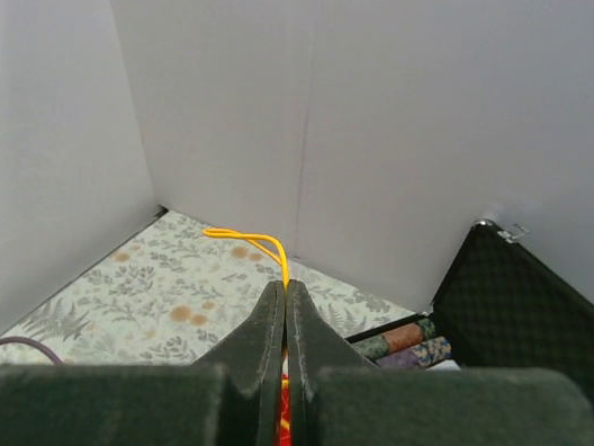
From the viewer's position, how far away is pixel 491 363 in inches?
27.92

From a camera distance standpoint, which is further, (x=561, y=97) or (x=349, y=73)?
(x=349, y=73)

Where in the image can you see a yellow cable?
(251, 237)

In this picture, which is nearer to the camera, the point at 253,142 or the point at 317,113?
the point at 317,113

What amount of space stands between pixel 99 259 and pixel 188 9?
0.572m

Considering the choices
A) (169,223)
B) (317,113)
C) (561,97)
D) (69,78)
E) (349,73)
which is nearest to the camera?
(561,97)

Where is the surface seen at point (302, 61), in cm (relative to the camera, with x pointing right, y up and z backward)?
(0.8, 26.2, -72.4)

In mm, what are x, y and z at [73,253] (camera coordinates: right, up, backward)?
(-486, -68, -947)

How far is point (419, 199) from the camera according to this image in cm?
75.3

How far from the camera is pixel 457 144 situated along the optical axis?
0.671 meters

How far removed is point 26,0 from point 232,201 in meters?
0.507

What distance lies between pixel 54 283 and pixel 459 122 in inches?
33.44

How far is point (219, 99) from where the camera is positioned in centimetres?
85.0

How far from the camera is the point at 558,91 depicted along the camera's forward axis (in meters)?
0.571

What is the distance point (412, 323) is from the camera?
2.571ft

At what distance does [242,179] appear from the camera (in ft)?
3.057

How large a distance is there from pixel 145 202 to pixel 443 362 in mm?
777

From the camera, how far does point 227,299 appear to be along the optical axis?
87.5 centimetres
